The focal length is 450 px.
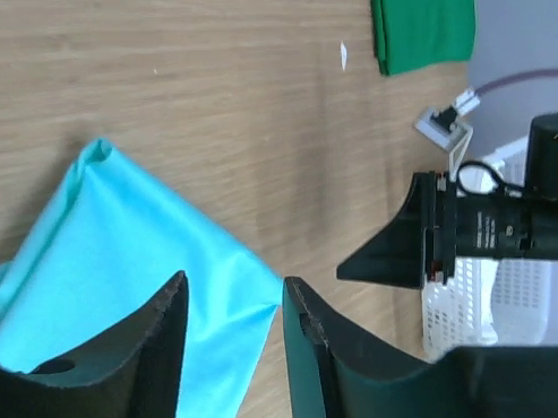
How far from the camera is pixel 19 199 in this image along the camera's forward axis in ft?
0.964

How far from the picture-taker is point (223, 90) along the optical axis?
1.327 feet

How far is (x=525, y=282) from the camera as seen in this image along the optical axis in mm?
759

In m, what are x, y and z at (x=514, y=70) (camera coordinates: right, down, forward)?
(0.351, -0.207, 0.694)

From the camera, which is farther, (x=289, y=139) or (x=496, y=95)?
(x=496, y=95)

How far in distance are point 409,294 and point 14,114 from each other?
1.828 feet

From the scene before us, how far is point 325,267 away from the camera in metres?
0.525

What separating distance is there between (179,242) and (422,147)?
421 millimetres

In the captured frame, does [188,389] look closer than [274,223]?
Yes

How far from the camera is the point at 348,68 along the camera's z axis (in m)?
0.520

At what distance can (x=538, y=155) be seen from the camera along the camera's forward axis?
0.347m

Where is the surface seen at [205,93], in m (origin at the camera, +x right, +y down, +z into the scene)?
(-0.065, -0.102, 0.391)

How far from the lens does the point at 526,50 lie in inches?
26.60

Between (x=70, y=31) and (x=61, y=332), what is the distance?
0.697 ft

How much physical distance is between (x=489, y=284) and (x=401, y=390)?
2.263 ft

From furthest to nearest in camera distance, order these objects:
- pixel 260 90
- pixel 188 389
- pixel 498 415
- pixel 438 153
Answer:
1. pixel 438 153
2. pixel 260 90
3. pixel 188 389
4. pixel 498 415

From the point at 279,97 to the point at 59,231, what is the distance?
25.2 centimetres

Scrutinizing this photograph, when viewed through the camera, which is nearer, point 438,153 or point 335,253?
point 335,253

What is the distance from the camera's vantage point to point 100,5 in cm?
32.3

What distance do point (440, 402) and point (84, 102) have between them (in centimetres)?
33.7

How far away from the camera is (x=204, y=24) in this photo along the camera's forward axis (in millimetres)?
385

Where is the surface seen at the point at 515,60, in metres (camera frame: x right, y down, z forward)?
(0.350, -0.220, 0.689)

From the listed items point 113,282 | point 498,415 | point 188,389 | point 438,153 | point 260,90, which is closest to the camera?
point 498,415
